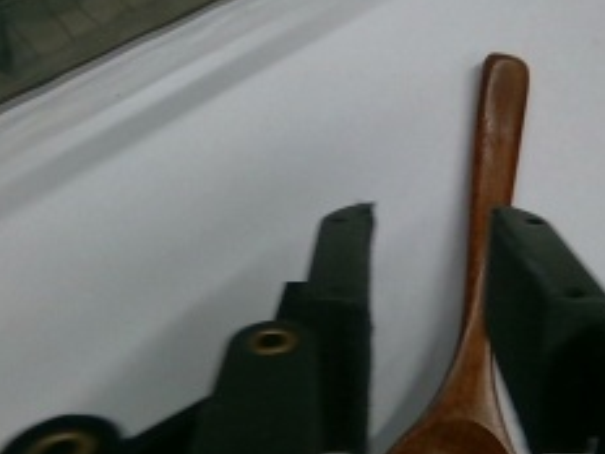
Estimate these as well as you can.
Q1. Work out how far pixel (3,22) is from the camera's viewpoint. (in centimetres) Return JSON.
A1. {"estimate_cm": 15.5}

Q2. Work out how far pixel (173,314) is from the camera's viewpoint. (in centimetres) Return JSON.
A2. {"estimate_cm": 14.9}

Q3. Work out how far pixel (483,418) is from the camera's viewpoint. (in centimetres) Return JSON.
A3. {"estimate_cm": 10.2}

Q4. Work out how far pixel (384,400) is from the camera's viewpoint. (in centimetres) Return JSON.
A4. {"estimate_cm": 13.8}

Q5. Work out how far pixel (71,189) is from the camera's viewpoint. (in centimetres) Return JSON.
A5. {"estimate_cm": 16.6}

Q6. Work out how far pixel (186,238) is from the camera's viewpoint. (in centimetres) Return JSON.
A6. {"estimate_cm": 15.8}

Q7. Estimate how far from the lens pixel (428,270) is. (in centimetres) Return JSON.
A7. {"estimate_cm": 15.3}

